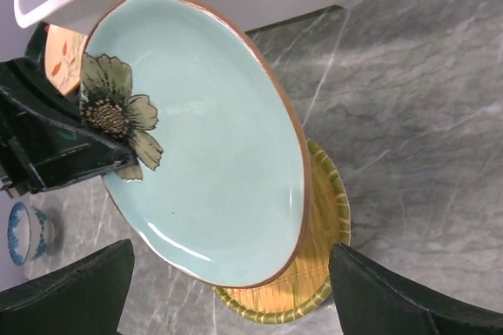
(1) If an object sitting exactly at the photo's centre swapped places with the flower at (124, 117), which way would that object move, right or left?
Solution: left
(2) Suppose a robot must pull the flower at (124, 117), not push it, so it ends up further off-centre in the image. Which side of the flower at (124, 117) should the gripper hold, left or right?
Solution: left
